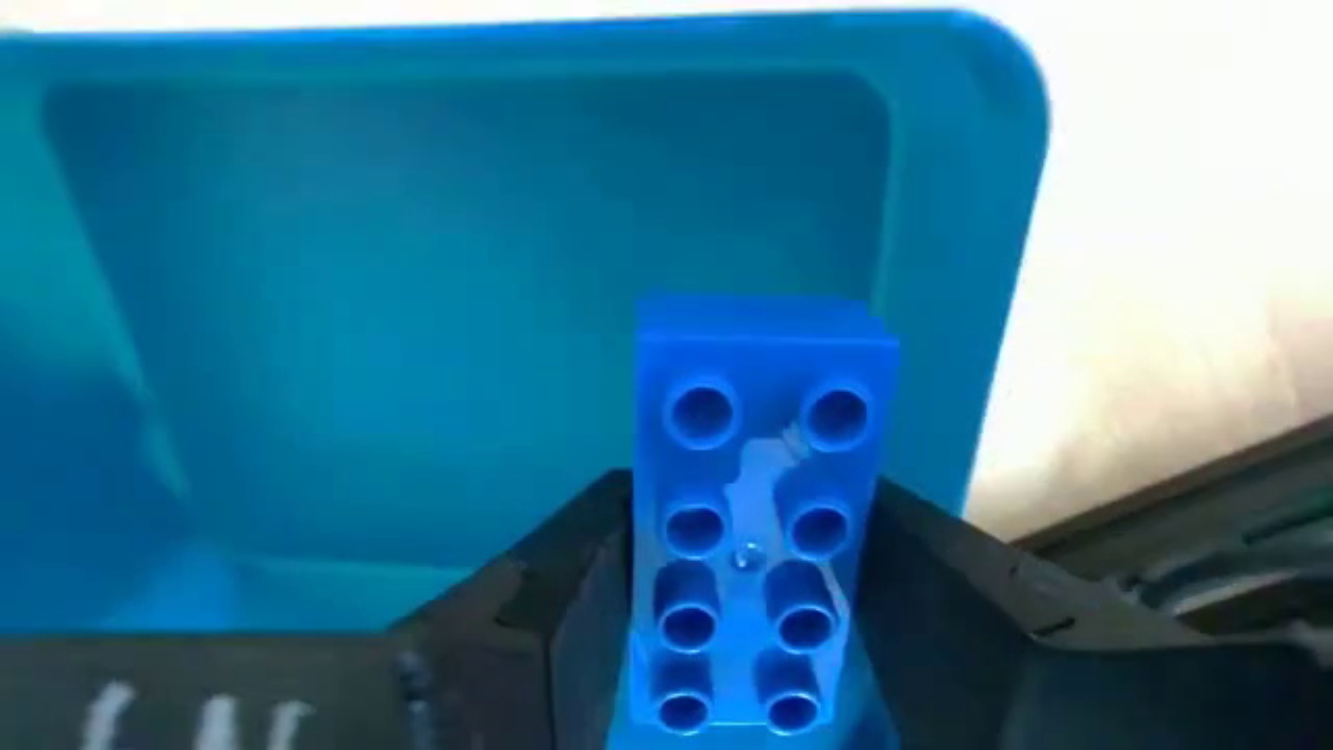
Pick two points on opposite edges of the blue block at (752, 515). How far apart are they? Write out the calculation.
True span: about 3.0 cm
Opposite edges: (634, 513), (866, 518)
Apparent span = sqrt((866 - 634)^2 + (518 - 513)^2) = 232 px
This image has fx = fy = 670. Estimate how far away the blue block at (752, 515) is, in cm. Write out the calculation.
Distance = focal length * true span / apparent span = 670 * 3.0 / 232 = 8.7 cm
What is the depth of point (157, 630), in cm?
21.1
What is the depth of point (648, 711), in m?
0.100
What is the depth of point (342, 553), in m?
0.249
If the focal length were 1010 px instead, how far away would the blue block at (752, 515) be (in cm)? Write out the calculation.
Distance = focal length * true span / apparent span = 1010 * 3.0 / 232 = 13.1 cm
